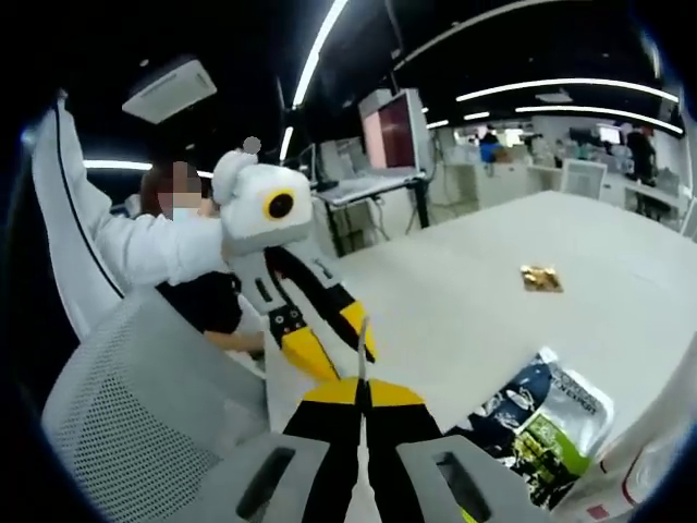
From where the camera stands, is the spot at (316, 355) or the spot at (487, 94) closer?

The spot at (316, 355), by the look of it.

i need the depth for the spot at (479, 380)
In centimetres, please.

Close to 17.6 cm.

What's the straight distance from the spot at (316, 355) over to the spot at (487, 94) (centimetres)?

~517.6 cm

